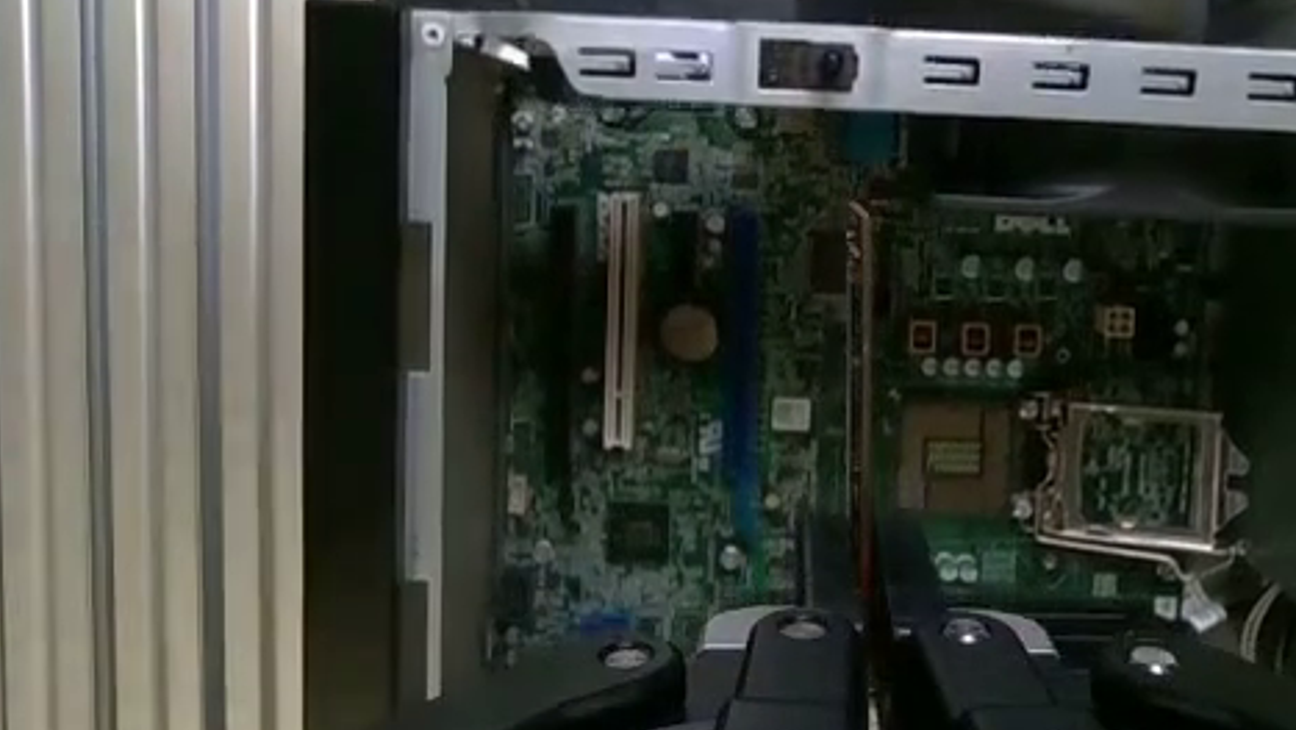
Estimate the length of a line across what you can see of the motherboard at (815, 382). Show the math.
Actual size ≈ 24.6 cm
Endpoints: (510, 375), (1212, 393)
Apparent size = sqrt((1212 - 510)^2 + (393 - 375)^2) = 702 px
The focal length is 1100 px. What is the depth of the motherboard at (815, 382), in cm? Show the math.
Depth = focal length * actual size / apparent size = 1100 * 24.6 / 702 = 38.5 cm
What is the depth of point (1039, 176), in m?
0.240
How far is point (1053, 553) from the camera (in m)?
0.392
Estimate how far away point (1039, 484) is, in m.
0.387
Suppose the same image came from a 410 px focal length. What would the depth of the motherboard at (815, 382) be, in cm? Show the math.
Depth = focal length * actual size / apparent size = 410 * 24.6 / 702 = 14.4 cm
